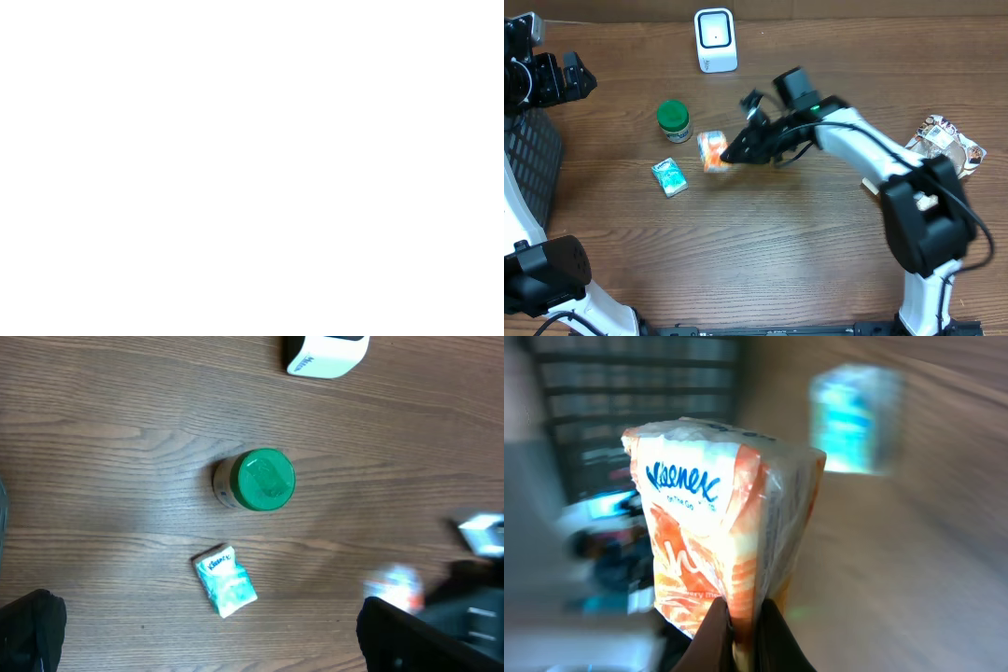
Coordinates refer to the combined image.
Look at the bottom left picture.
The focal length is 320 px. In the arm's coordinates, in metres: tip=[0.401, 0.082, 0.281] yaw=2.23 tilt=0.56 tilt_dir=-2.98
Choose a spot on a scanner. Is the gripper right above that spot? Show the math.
Scanner: at (327, 347)
Where the gripper would land: (135, 531)
Error right in the picture ≈ 0.214 m
Error up in the picture ≈ 0.220 m
Picture right, in the arm's axes = (cos(yaw), sin(yaw)) = (cos(2.23), sin(2.23)) = (-0.612, 0.790)
Picture up, in the arm's axes = (-sin(yaw), cos(yaw)) = (-0.790, -0.612)
Move = error right × picture right + error up × picture up = 0.214 × (-0.612, 0.790) + 0.220 × (-0.790, -0.612) = (-0.305, 0.034) m
New position = tip + move = (0.401, 0.082) + (-0.305, 0.034) = (0.096, 0.116) m
Length of the move = √((-0.305)² + 0.034²) = 0.307 m
Lined up (within 0.02 m)? 0.307 ≥ 0.02, so no
